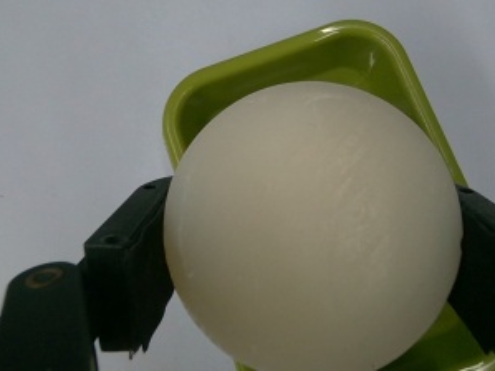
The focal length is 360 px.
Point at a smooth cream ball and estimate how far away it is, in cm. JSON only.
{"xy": [313, 217], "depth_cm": 6.9}
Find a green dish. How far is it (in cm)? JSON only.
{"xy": [348, 52], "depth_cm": 13.8}
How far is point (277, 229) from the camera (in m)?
0.070
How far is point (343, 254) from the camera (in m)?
0.069
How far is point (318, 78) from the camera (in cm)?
15.0
